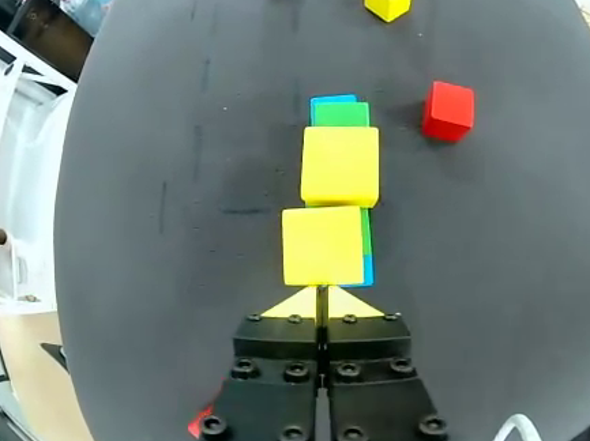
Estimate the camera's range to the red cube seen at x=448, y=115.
Somewhere near 17.5 cm.
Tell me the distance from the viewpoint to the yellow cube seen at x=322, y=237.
Somewhere near 11.0 cm.
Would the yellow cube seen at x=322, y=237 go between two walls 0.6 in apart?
no
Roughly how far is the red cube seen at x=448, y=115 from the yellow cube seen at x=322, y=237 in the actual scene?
Just about 12.5 cm.
